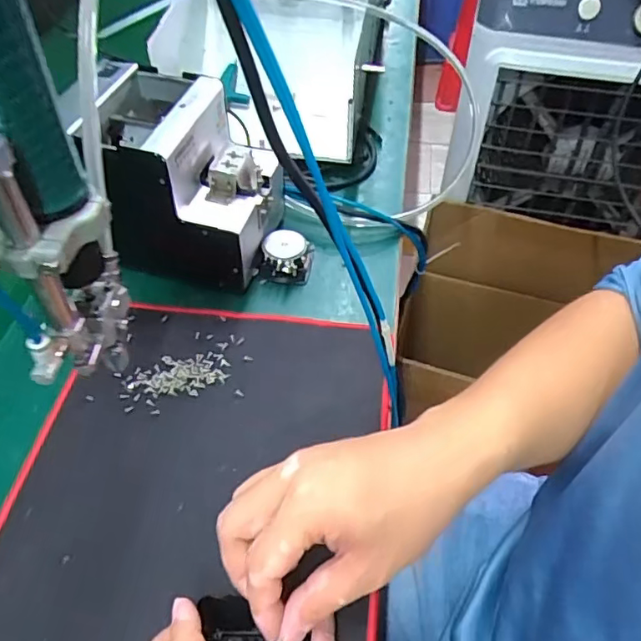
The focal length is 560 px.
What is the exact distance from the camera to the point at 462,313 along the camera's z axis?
1.02 metres

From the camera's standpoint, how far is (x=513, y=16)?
0.72 metres

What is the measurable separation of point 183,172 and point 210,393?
18.5 centimetres

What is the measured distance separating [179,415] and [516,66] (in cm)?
63.5

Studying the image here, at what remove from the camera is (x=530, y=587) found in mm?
362

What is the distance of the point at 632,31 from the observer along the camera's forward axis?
2.302ft

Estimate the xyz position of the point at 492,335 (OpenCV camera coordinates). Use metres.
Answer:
(0.313, 0.028, 1.023)

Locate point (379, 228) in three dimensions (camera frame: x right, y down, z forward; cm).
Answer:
(6.2, -9.7, 59.0)

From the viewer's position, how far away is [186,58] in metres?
0.67

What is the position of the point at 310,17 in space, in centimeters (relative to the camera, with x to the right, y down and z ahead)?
(-1.3, -36.4, 67.6)

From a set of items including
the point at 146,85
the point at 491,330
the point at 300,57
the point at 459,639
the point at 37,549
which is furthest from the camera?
the point at 491,330

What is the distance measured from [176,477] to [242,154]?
0.28 metres

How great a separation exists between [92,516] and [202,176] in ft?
0.96

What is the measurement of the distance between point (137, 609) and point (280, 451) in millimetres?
140

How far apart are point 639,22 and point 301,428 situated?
2.144 ft

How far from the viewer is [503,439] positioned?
0.33 meters

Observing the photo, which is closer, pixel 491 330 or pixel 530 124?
pixel 530 124

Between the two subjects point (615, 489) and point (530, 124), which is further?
point (530, 124)

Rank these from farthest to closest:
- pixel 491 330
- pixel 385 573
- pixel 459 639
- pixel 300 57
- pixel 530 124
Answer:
pixel 491 330 > pixel 530 124 > pixel 300 57 > pixel 459 639 > pixel 385 573

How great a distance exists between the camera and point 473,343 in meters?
1.03

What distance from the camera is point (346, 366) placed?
0.48 m

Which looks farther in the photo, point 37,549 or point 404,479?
point 37,549

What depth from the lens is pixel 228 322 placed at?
50.7 cm
